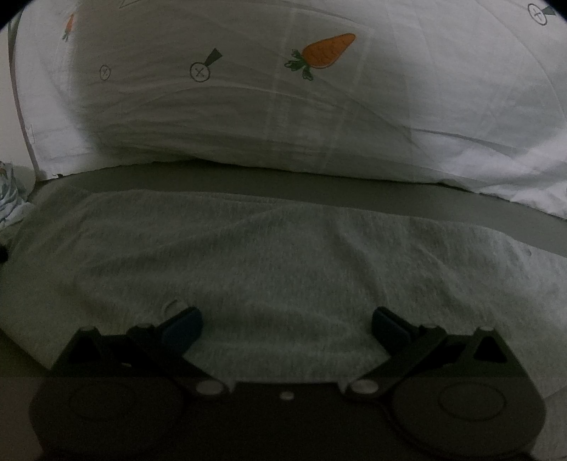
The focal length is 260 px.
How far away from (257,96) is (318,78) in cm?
7.0

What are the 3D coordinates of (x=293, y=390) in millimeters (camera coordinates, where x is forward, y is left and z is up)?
(55, -2, -33)

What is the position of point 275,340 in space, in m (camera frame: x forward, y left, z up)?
(0.135, 0.006, -0.050)

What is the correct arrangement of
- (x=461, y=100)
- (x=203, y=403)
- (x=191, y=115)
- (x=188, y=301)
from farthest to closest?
(x=191, y=115)
(x=461, y=100)
(x=188, y=301)
(x=203, y=403)

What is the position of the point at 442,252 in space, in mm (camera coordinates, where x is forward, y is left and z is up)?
(186, -125, -4)

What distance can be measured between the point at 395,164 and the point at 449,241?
0.413ft

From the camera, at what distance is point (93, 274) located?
16.7 centimetres

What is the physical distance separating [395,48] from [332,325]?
254mm

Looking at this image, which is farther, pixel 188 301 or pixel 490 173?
pixel 490 173

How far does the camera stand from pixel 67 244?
20.0 centimetres

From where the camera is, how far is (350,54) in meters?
0.20

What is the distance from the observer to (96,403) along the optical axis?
0.130ft

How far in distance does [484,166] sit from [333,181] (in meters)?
0.21

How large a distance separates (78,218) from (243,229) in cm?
21.0

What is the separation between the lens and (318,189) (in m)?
0.28

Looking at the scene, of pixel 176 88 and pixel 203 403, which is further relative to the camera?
pixel 176 88

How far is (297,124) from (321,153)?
4.5cm

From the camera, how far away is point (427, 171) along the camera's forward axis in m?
0.28

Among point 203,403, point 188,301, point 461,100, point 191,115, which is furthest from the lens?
point 191,115

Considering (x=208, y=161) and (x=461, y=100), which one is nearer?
(x=461, y=100)

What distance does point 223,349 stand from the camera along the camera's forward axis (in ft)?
0.43

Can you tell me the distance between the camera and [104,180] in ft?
1.18

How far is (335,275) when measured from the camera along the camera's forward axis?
0.560 ft
